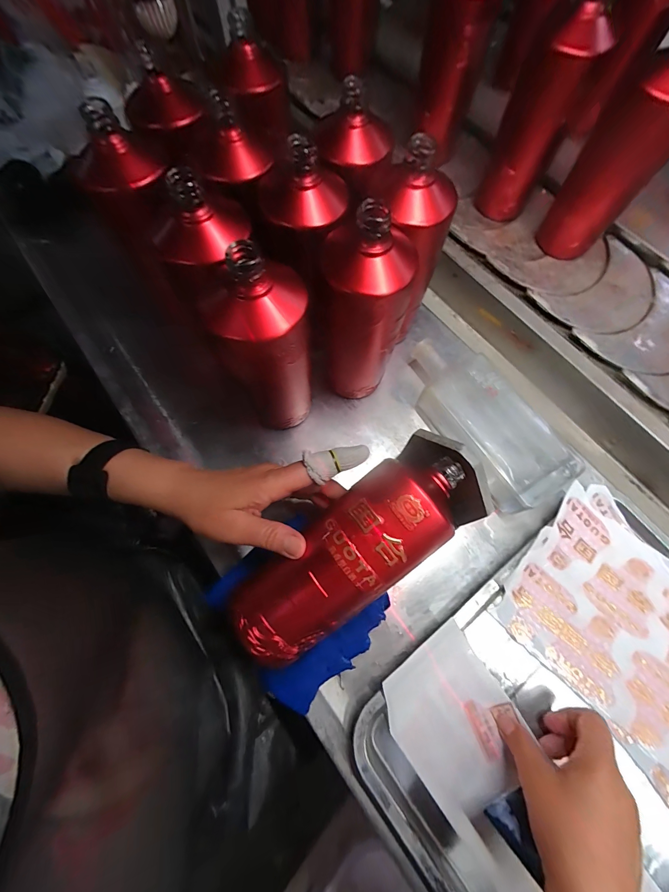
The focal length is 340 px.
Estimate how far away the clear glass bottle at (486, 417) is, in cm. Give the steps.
Edges: (413, 349), (553, 500)
Real span ~ 24.1 cm
Span in pixels = sqrt((553 - 413)**2 + (500 - 349)**2) = 206 px
Depth = focal length * real span / span in pixels = 340 * 24.1 / 206 = 39.8 cm
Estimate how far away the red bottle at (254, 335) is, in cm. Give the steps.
Edges: (255, 244), (260, 419)
Real span ~ 16.3 cm
Span in pixels = sqrt((260 - 255)**2 + (419 - 244)**2) = 175 px
Depth = focal length * real span / span in pixels = 340 * 16.3 / 175 = 31.7 cm
